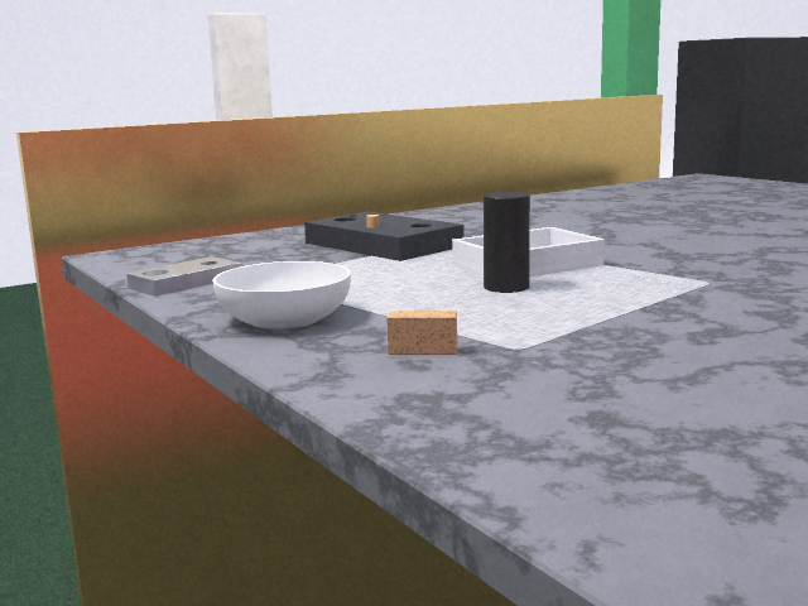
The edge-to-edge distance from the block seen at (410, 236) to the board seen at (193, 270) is 16.0 centimeters.
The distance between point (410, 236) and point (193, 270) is 24.4 centimeters.
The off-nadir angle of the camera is 75°.
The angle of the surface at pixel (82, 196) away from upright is 0°.
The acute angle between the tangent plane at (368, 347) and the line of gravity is 90°.
